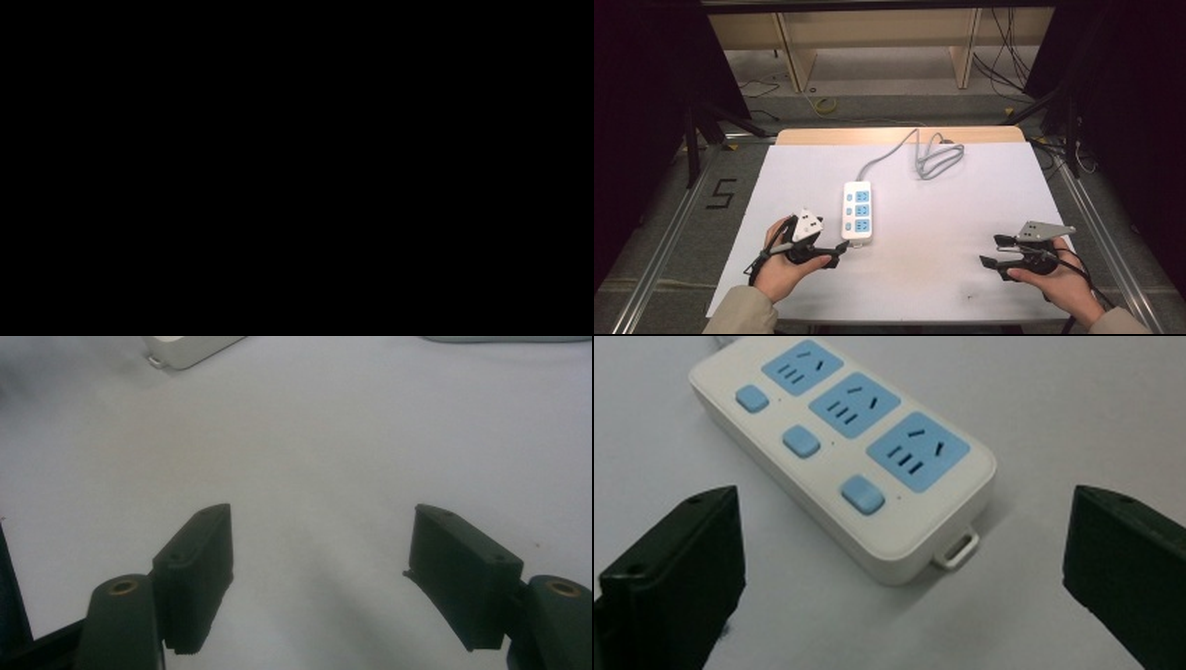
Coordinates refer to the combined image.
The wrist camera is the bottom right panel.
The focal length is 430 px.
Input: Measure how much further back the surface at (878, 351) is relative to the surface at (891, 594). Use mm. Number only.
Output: 87
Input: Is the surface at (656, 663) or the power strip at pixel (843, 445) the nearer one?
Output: surface at (656, 663)
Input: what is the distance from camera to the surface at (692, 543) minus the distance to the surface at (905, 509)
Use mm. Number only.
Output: -96
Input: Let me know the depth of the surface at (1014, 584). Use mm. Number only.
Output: 186
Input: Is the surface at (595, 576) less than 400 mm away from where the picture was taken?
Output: Yes.
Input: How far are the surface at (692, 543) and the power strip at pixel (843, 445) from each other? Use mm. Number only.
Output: 122
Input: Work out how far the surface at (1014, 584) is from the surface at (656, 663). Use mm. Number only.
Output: 149
